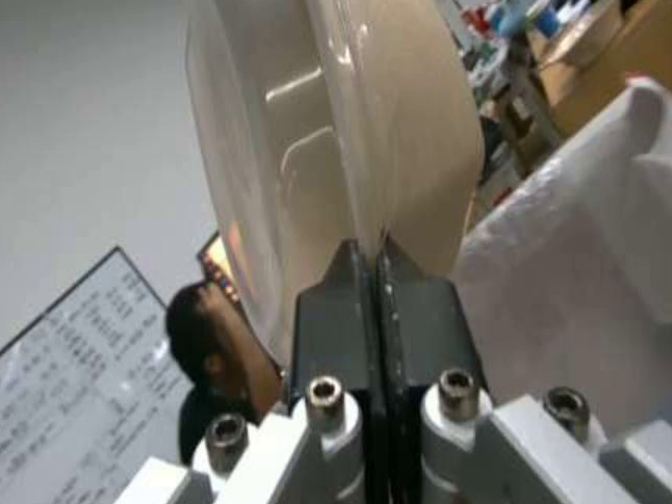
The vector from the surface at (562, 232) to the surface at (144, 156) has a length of 3.23 m.
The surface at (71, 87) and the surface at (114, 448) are 1.69 m apart.
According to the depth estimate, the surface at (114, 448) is 2.32 m from the camera.
